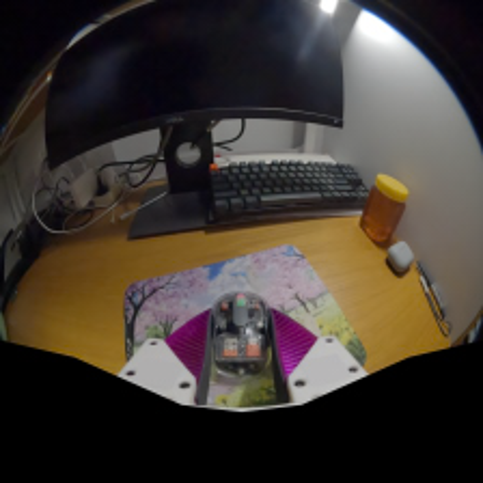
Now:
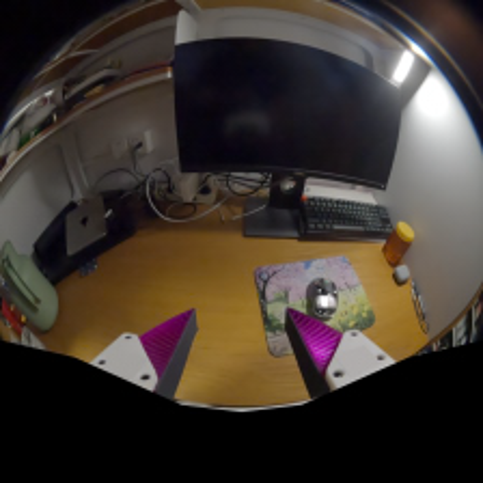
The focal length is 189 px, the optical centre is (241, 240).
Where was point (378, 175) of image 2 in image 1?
[323, 103]
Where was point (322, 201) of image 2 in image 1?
[243, 167]
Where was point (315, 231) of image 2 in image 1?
[232, 212]
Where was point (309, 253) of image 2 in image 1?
[223, 249]
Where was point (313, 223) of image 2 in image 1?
[224, 198]
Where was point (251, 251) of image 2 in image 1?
[130, 259]
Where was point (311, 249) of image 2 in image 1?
[228, 242]
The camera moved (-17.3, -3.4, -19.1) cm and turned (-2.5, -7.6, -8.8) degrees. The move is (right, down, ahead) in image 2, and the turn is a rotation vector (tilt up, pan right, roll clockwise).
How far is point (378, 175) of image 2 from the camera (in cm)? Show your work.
Match in image 1: (323, 103)
Lens distortion: too large to triangulate
Depth ≈ 38.5 cm
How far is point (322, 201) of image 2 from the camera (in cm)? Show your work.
Match in image 1: (243, 167)
Lens distortion: too large to triangulate
Depth ≈ 53.0 cm
